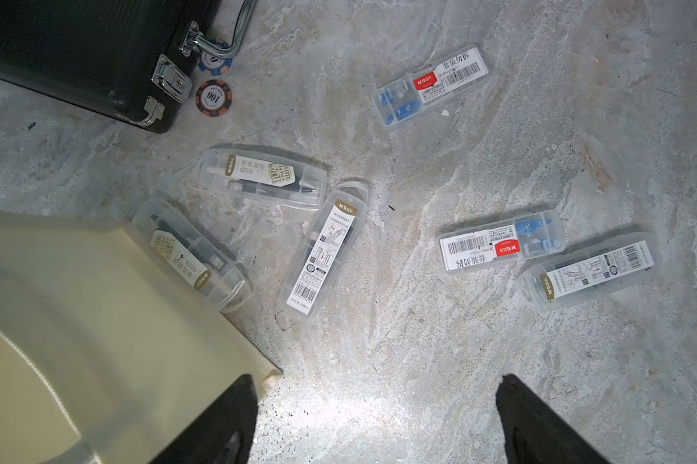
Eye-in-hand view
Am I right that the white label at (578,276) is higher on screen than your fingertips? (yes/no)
Yes
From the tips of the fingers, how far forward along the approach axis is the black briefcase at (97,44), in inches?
9.5 in
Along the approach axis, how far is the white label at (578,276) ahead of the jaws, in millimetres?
178 mm
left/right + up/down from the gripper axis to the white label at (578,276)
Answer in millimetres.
Right 211 mm and down 79 mm
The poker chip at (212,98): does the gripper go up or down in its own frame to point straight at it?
Up
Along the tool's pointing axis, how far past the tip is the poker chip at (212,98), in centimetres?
28.6 cm
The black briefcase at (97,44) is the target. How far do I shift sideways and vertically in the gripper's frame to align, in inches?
Left 10.1 in and up 4.6 in
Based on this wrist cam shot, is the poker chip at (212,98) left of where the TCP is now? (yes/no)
Yes
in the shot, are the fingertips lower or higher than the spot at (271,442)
Higher
